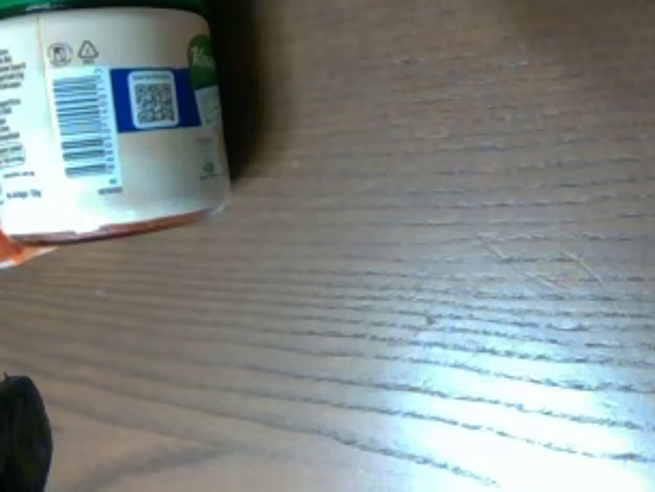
<question>Would shoving the barcode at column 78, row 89 leftward bring it closer to the middle of the picture?</question>
<answer>no</answer>
<question>Does the right half of the photo contain less or more of the barcode than the left half?</question>
<answer>less</answer>
